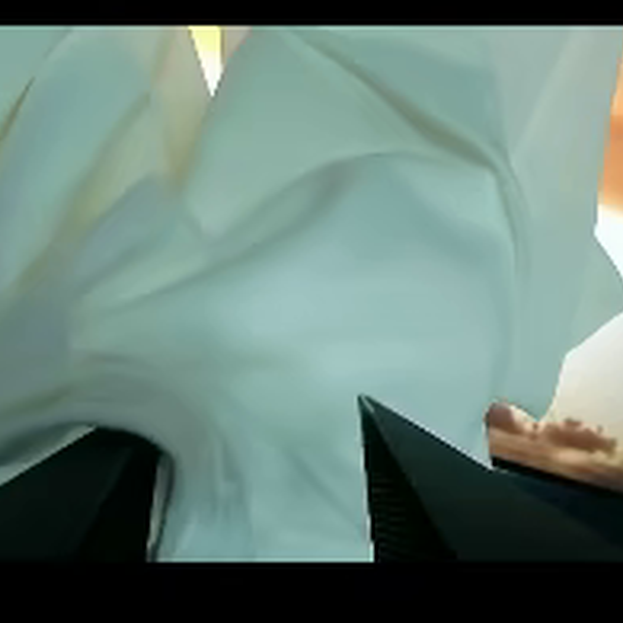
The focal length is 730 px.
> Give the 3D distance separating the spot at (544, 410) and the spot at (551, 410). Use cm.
Roughly 0.3 centimetres.
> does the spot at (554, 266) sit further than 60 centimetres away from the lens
No.
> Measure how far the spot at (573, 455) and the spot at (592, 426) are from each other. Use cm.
Roughly 1.6 centimetres.
